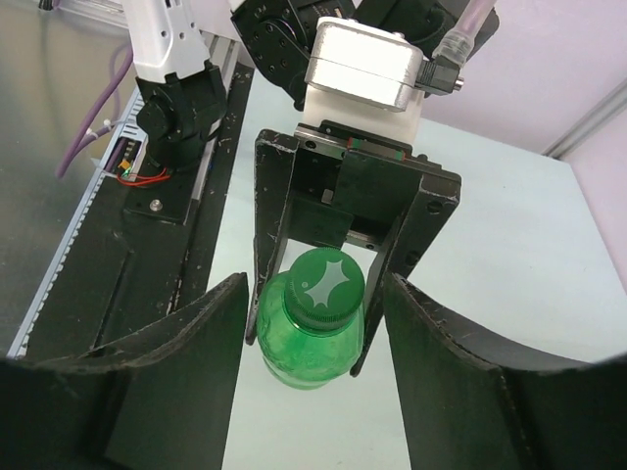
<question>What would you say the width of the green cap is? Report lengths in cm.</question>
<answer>2.8</answer>
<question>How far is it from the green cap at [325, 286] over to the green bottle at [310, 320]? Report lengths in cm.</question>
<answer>1.4</answer>
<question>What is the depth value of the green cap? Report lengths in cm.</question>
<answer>14.2</answer>
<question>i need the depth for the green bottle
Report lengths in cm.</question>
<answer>14.2</answer>
